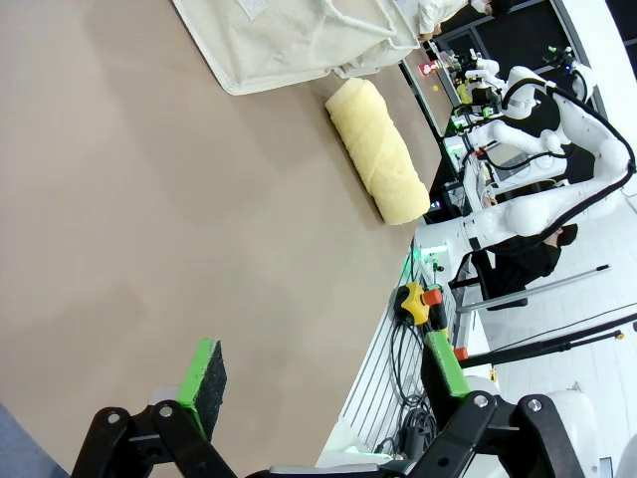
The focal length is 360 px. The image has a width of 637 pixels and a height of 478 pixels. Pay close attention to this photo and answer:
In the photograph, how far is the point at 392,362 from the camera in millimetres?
753

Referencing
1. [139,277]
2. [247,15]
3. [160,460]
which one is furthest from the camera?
[247,15]

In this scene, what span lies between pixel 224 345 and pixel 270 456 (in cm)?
10.0

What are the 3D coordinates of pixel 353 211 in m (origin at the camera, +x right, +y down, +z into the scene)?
(0.050, -0.045, 0.481)

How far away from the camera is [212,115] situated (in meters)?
0.311

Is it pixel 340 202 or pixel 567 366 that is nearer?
pixel 340 202

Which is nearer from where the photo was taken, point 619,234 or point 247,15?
point 247,15

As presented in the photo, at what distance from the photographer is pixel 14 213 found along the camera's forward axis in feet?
0.504

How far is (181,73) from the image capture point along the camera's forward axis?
0.290 meters

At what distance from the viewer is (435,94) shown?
2.147 meters

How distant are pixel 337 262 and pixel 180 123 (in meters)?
0.228

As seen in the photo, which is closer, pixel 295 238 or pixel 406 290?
pixel 295 238

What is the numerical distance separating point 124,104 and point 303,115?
0.828ft

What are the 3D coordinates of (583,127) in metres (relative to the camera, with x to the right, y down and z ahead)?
(0.750, -0.328, 0.782)

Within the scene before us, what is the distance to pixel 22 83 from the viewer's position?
164 millimetres

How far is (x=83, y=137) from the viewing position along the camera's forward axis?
0.658ft

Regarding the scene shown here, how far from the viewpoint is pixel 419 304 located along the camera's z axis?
0.827 meters

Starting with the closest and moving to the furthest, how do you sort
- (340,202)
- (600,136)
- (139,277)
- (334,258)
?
(139,277) → (334,258) → (340,202) → (600,136)

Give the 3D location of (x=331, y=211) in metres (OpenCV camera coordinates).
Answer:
(0.018, -0.040, 0.432)

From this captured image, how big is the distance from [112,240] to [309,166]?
261 millimetres

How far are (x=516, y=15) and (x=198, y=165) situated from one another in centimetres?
442.8

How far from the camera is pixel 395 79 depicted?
92.2 centimetres

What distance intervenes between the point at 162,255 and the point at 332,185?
0.871 ft
